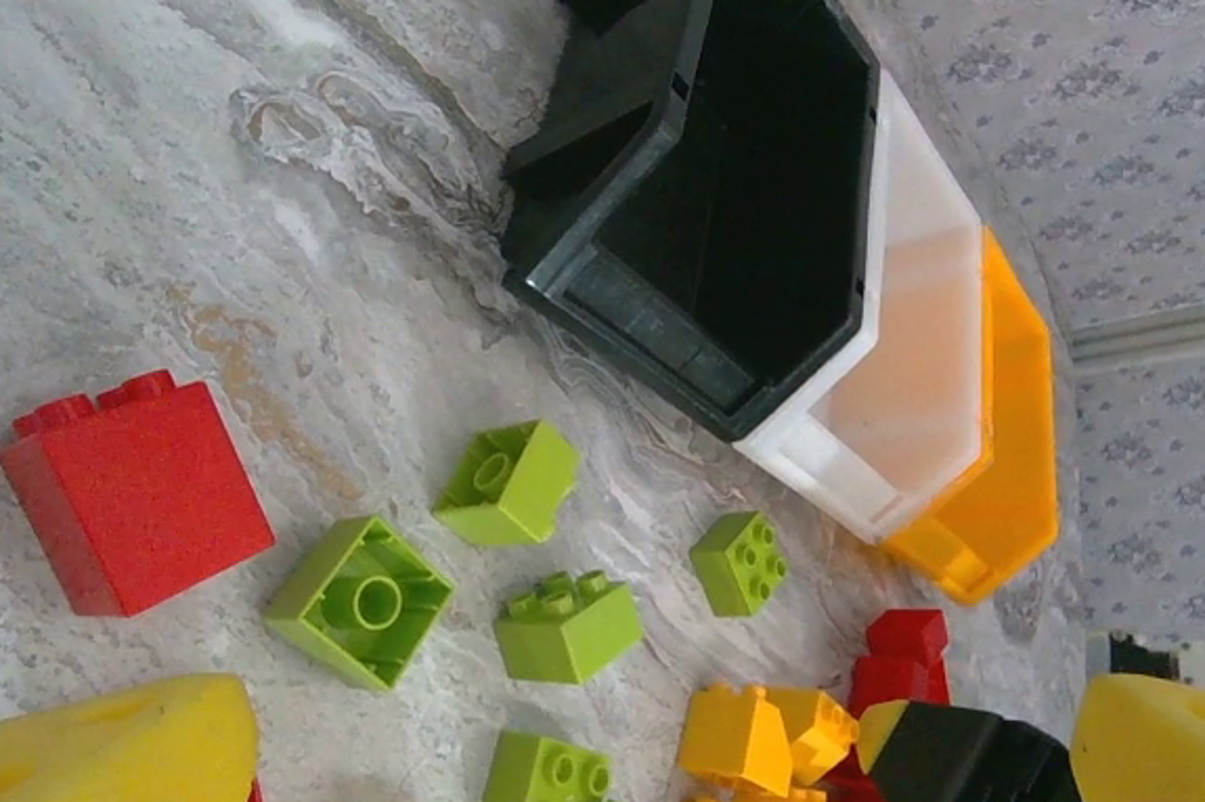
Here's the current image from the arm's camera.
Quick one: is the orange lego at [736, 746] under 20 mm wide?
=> no
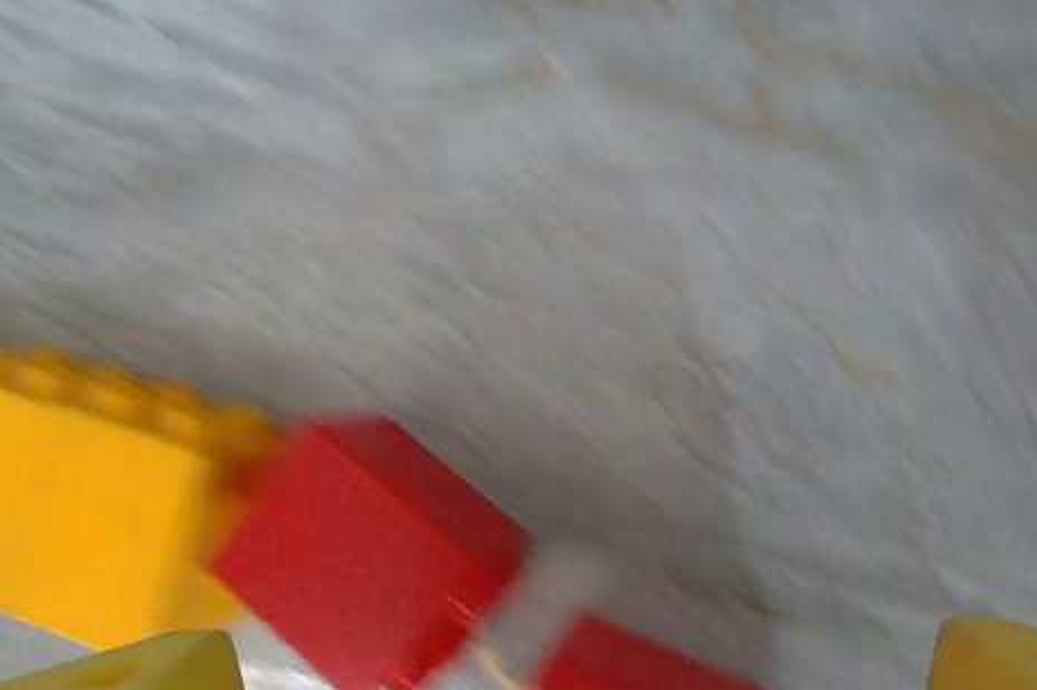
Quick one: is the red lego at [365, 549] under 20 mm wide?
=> no
